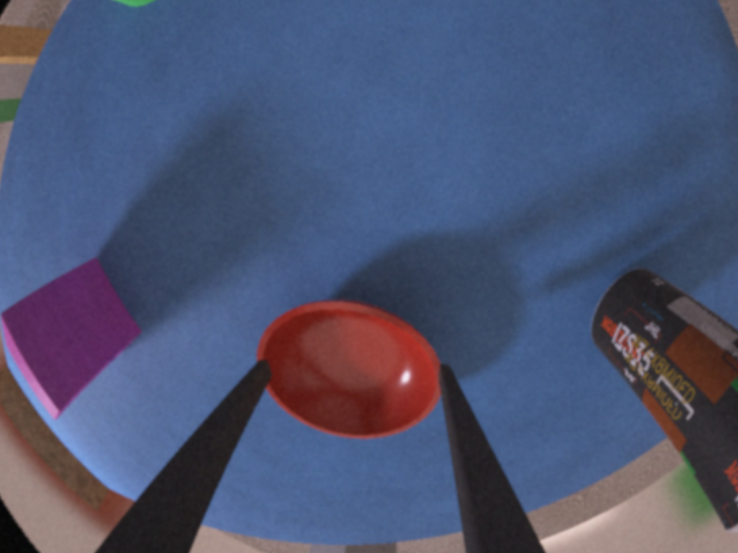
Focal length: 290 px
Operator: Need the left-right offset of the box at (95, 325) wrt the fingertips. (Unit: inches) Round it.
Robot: Left 7 inches
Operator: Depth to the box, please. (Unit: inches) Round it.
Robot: 4 inches
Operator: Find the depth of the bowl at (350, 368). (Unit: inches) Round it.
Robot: 5 inches
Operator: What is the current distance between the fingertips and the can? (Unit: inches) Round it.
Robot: 5 inches
